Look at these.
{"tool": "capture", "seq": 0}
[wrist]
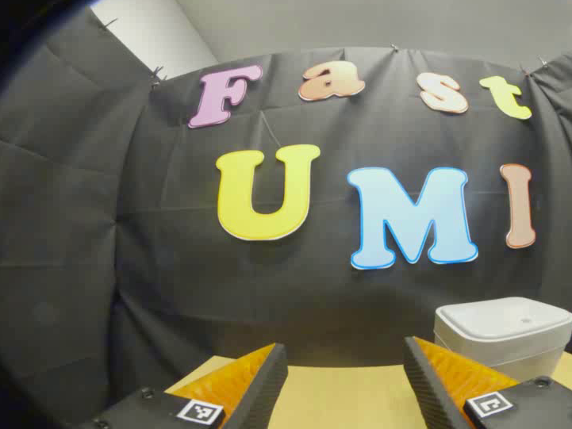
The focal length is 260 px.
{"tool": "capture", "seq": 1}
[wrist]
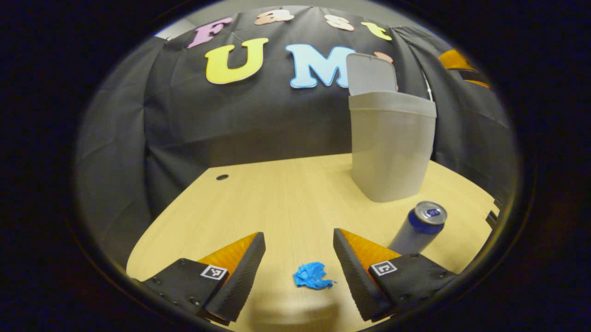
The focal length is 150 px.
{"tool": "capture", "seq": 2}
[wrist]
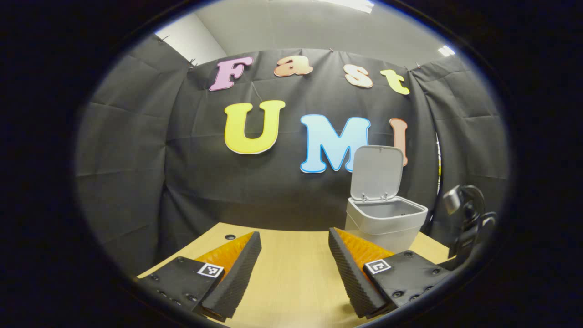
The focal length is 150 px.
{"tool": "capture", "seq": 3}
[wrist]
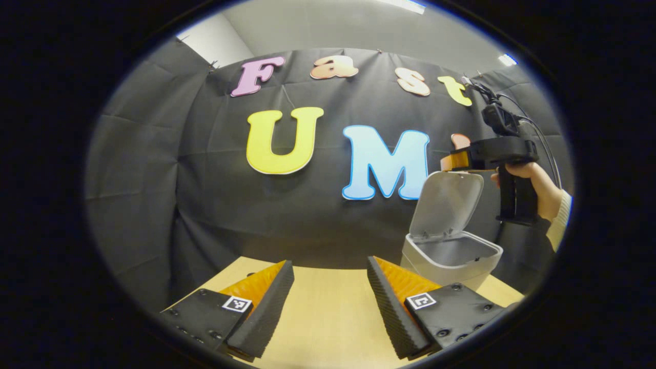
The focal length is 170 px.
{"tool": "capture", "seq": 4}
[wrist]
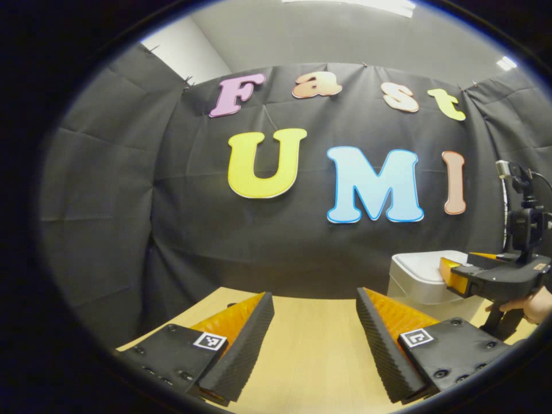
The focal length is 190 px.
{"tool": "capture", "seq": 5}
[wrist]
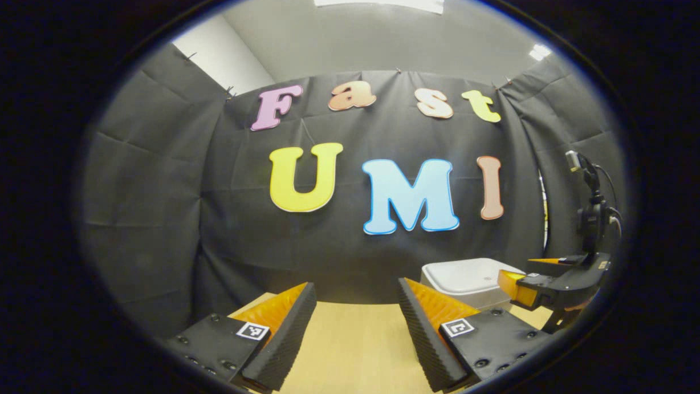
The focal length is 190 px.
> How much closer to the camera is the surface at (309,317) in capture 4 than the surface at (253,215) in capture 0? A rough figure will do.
26 centimeters
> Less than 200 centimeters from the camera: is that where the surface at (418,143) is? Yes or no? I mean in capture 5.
yes
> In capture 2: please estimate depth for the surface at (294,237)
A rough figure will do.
70 centimeters
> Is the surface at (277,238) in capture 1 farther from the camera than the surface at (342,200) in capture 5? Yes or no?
no
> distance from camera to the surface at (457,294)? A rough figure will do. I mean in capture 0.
64 centimeters
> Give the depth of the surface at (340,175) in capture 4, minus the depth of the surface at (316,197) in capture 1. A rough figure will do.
26 centimeters
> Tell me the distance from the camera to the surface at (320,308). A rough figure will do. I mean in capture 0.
73 centimeters
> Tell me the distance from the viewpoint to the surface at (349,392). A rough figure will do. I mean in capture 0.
51 centimeters
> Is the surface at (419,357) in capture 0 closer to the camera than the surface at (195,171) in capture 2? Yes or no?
yes
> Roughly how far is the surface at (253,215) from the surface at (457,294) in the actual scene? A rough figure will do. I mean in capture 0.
73 centimeters
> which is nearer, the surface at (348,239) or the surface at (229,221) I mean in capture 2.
the surface at (348,239)
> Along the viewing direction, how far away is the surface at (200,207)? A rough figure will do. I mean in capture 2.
79 centimeters
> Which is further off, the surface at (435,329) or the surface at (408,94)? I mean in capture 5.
the surface at (408,94)
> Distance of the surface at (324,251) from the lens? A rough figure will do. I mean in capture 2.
55 centimeters
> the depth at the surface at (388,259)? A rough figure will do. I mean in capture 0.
70 centimeters
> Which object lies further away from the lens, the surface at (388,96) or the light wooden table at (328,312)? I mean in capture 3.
the surface at (388,96)
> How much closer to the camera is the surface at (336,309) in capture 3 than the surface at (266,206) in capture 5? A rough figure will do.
37 centimeters
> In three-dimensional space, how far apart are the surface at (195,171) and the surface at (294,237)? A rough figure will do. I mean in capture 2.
74 centimeters
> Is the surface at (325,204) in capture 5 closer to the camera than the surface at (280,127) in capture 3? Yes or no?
no
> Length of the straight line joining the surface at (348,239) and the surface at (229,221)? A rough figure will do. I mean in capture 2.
87 centimeters
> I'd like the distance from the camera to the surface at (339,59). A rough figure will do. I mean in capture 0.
89 centimeters
